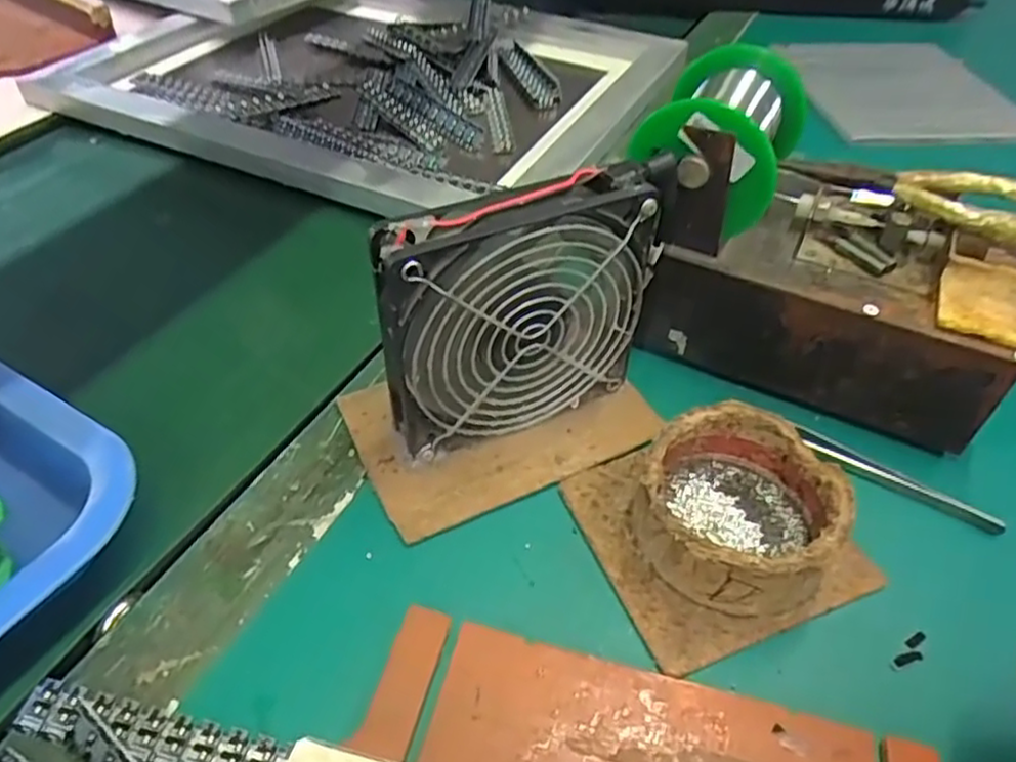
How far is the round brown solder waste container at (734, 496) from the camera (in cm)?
30.5
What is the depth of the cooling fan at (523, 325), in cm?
32.0
